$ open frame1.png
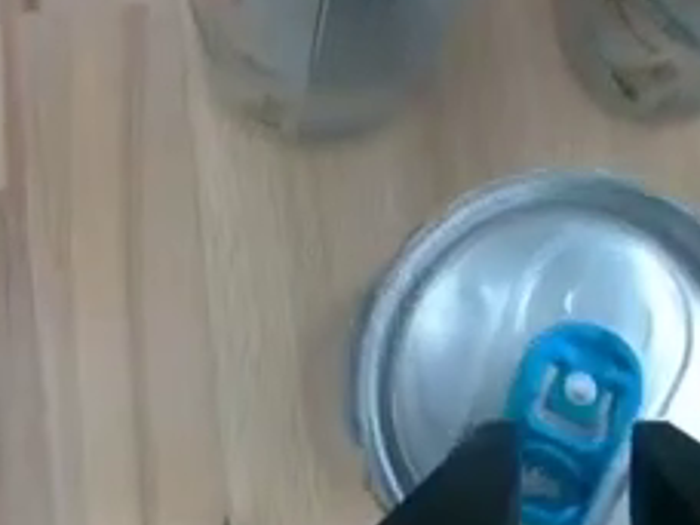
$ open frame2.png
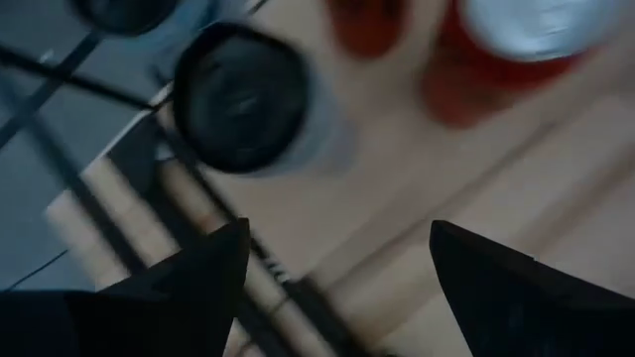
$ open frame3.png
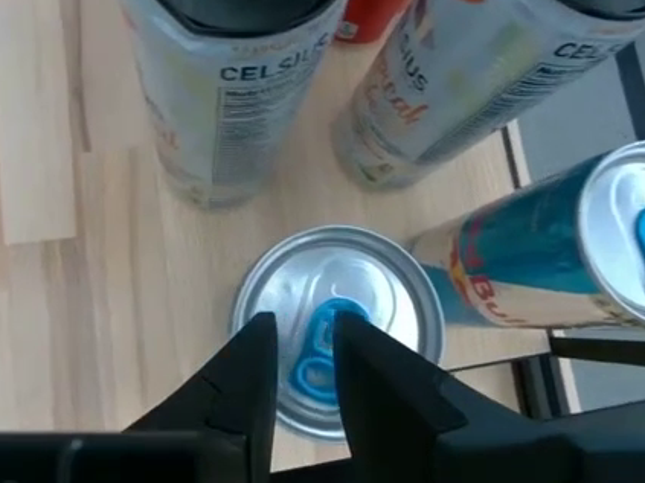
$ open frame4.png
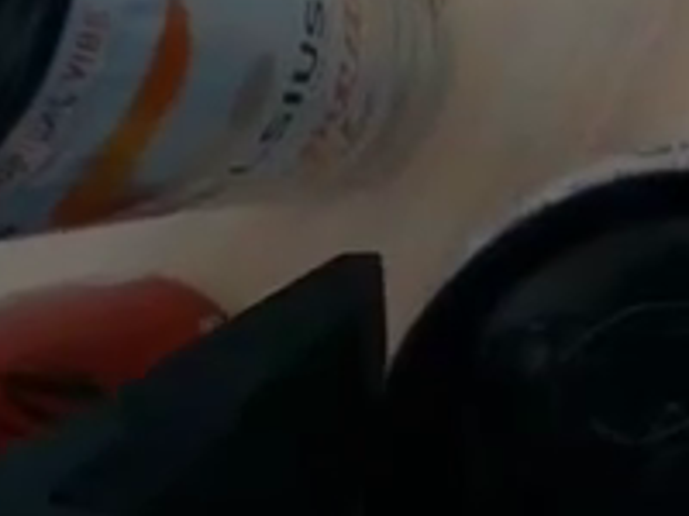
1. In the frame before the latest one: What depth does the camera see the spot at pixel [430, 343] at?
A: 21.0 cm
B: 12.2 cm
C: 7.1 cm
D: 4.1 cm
B
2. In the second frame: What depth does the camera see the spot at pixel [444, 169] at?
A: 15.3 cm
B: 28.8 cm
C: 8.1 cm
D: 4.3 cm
B
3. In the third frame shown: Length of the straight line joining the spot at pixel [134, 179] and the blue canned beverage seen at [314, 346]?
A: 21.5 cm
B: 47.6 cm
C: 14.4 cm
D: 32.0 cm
A
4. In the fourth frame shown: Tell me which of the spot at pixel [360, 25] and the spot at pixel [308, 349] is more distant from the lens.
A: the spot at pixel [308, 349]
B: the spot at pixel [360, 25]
B
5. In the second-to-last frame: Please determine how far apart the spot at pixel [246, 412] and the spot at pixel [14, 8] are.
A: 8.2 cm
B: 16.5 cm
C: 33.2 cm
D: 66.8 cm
C
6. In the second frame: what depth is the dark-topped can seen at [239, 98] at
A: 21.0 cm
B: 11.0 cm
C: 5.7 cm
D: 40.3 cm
B
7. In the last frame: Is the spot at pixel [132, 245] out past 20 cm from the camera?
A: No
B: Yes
B
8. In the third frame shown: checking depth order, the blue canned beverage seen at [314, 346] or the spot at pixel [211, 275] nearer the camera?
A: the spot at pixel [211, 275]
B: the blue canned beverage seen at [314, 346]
B
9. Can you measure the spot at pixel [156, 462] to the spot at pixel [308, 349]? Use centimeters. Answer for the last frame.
1.8 cm
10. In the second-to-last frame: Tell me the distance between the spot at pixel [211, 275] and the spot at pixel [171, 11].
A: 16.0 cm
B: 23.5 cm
A
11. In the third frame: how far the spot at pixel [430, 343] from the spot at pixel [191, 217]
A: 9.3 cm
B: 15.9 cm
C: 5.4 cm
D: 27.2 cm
B
